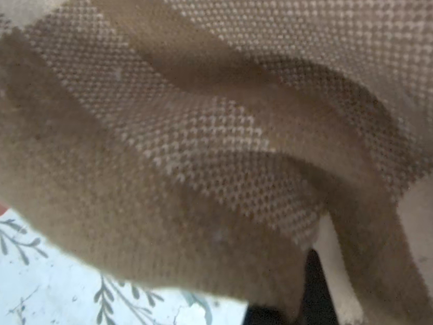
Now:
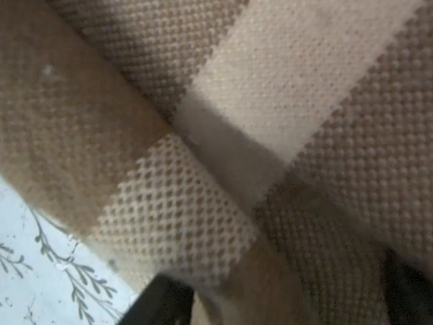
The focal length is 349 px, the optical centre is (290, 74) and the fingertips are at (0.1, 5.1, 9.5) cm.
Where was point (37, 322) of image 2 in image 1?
[28, 318]
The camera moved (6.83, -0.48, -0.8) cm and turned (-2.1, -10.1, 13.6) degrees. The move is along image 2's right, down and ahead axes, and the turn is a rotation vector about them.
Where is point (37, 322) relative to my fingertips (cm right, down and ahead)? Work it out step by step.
Match in image 1: (28, 318)
Lens distortion: small
Without the rotation = (28, 318) rotated by (2.1, 10.1, -13.6) degrees = (172, 320)
Parallax in x = 172 - 37 = 135 px
Pixels from centre = 172 - 290 = -118 px
Depth = (focal length · move right - pixels from centre · move ahead) / parallax = (349 · 6.83 - (-118) · (-0.8)) / 135 = (2383.67 - 94.4) / 135 = 2289.27 / 135 = 17.0 cm
Right of the camera ≈ -12.4 cm
Down from the camera ≈ 11.3 cm
From the fingertips = (right, down, depth) - fingertips = (-12.4, 11.3, 17.0) - (0.1, 5.1, 9.5) = (-12.5, 6.2, 7.5) cm
Between the fingers? no
